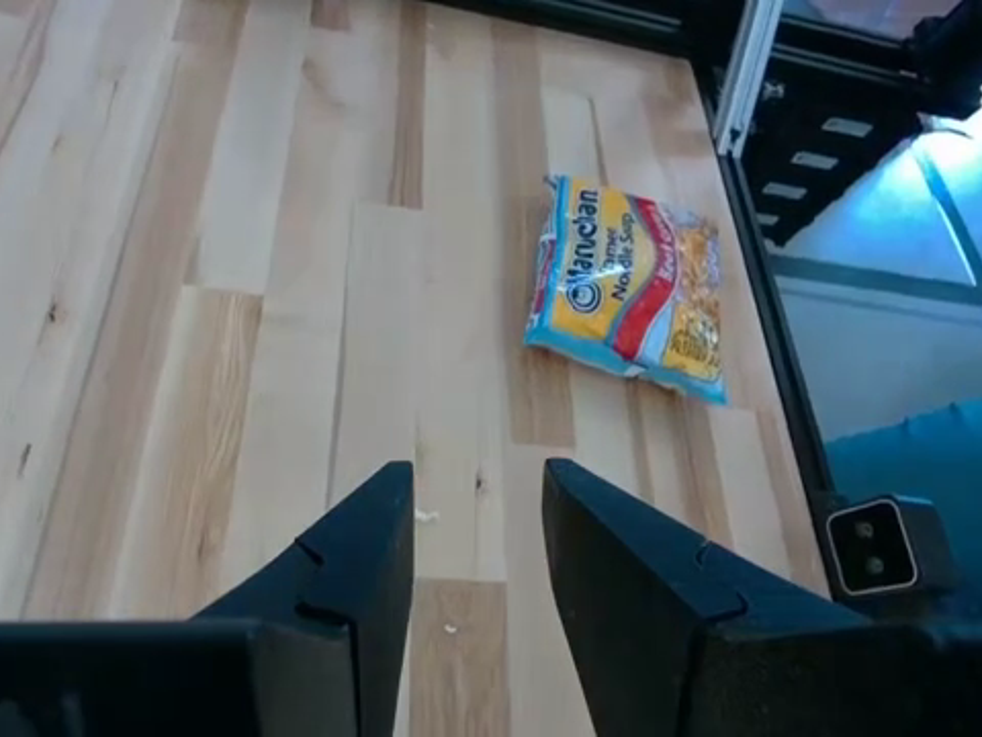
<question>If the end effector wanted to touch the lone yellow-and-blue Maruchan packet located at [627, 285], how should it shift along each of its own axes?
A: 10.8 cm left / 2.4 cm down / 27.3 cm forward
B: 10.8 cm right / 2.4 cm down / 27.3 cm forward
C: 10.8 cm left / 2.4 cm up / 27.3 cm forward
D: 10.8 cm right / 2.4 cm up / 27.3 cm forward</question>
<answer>B</answer>
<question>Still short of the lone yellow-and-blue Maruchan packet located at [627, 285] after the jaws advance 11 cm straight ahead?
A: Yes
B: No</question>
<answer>A</answer>
